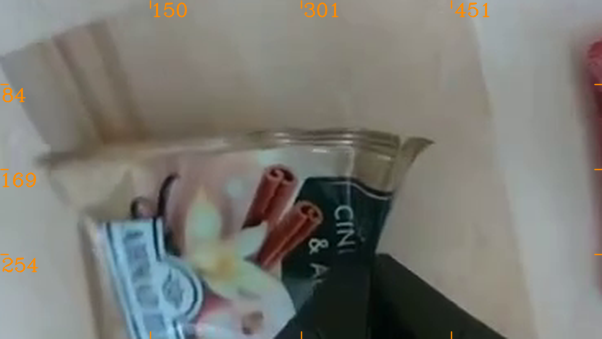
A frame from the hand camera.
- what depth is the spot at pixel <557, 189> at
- 115 mm.
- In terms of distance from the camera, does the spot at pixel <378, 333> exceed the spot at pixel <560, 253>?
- No.
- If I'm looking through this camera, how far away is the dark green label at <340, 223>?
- 105 mm.
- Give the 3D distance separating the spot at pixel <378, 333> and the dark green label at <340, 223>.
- 25 mm.
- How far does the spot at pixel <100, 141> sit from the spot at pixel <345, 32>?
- 55 mm.
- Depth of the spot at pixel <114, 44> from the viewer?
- 104 mm.
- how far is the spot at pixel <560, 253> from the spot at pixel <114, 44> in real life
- 107 mm.
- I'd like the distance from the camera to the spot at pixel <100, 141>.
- 111 mm.
